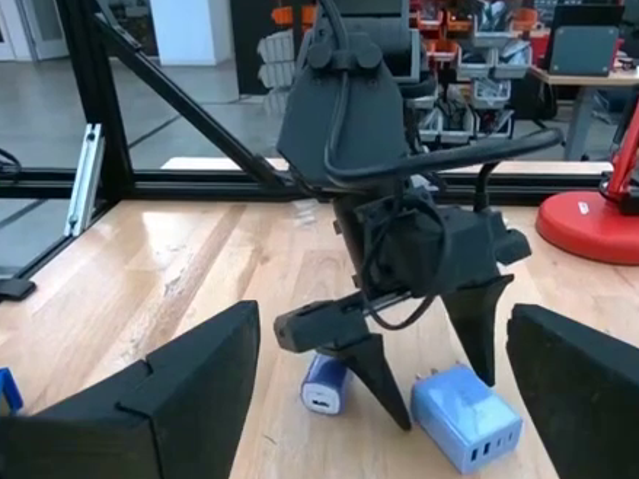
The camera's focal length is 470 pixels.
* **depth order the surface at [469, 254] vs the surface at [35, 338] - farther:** The surface at [35, 338]
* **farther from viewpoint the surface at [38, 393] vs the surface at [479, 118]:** The surface at [479, 118]
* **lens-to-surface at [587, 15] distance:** 1803 millimeters
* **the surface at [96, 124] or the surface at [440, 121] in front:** The surface at [96, 124]
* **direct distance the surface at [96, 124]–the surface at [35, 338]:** 319 millimeters
